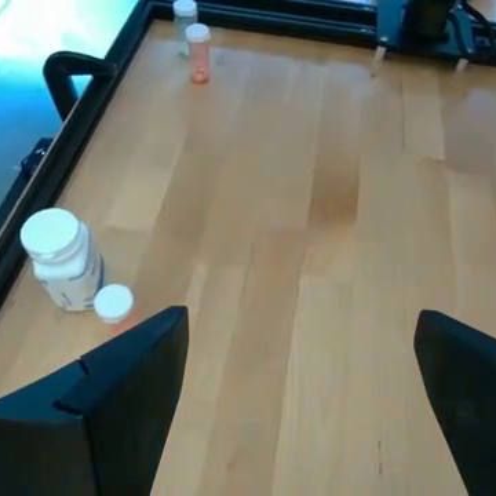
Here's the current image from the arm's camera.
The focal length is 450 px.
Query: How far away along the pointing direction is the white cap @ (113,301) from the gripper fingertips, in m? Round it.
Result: 0.18 m
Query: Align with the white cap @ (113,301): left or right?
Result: left
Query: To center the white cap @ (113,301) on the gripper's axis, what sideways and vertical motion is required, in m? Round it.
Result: left: 0.11 m; down: 0.08 m
